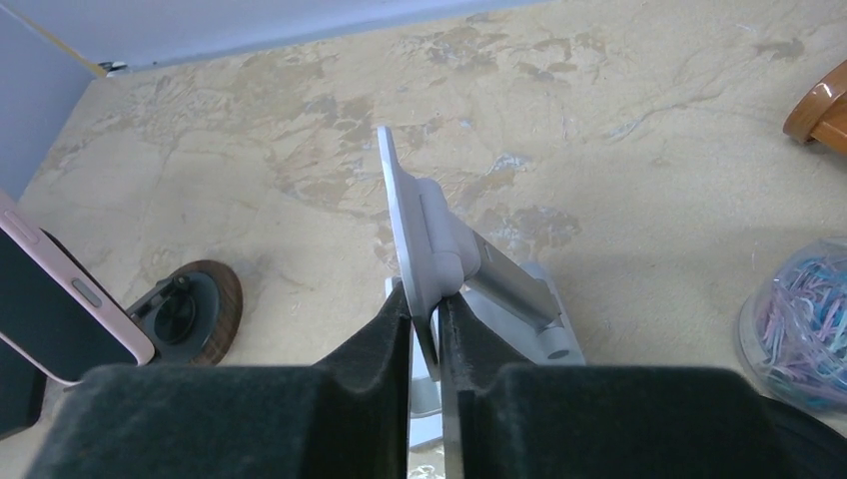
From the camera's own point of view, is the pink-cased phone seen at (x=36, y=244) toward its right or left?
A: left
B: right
A: left
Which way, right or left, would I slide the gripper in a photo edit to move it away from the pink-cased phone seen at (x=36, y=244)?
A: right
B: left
A: right
